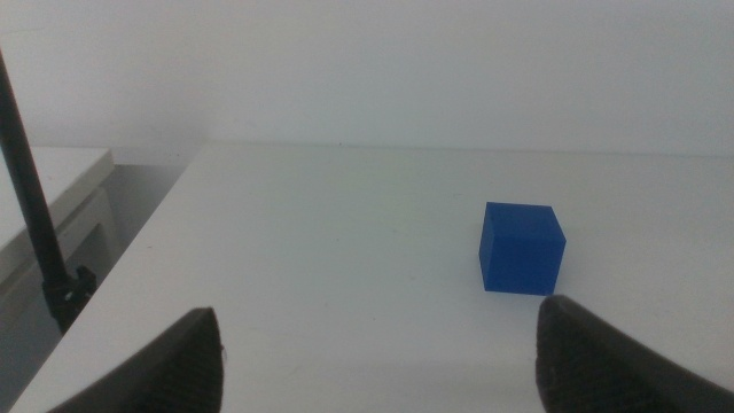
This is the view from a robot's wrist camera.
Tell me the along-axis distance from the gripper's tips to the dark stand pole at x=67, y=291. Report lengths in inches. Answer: 10.5 in ahead.
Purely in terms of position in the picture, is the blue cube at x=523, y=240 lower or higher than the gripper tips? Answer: The blue cube at x=523, y=240 is higher in the picture.
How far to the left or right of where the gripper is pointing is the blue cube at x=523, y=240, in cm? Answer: For the blue cube at x=523, y=240: 10.6 cm right.
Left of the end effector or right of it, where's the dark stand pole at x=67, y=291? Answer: I'd say left.
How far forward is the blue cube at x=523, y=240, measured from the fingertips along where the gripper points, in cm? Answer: Something like 23.0 cm.
